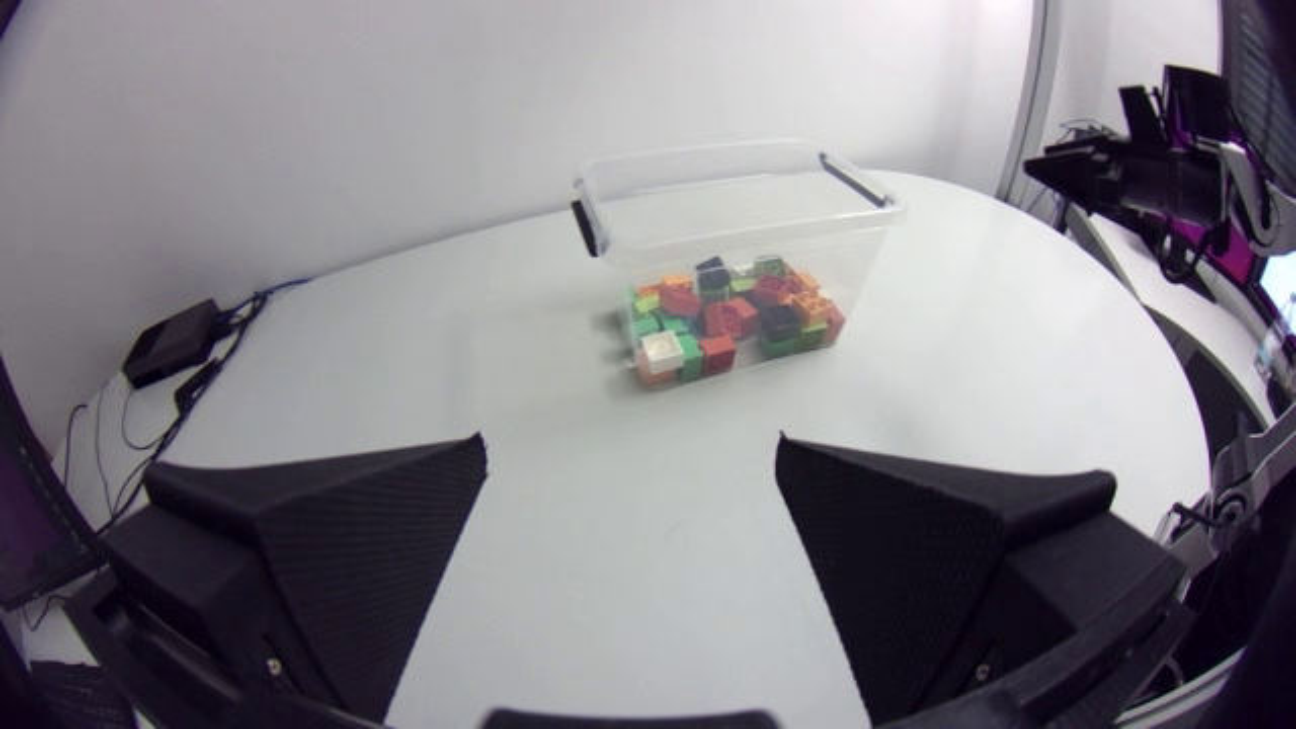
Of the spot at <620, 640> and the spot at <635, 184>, the spot at <620, 640> is lower.
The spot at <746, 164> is 155 millimeters above the work surface.
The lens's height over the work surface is 339 millimeters.
